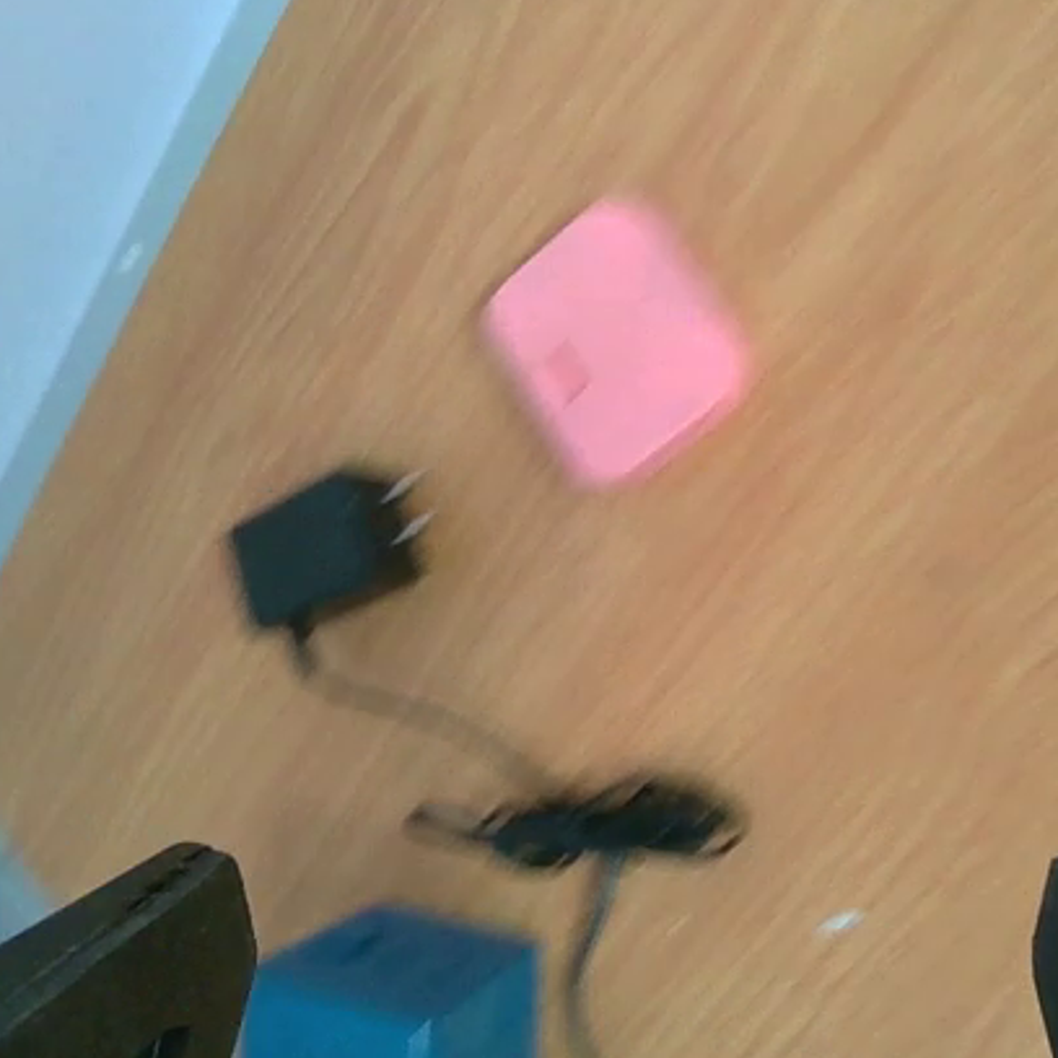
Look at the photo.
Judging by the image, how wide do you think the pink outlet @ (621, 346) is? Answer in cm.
5.8cm
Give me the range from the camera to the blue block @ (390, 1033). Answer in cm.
23.5cm
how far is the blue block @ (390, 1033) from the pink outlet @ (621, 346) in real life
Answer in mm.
176mm
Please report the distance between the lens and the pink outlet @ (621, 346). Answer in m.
0.262m
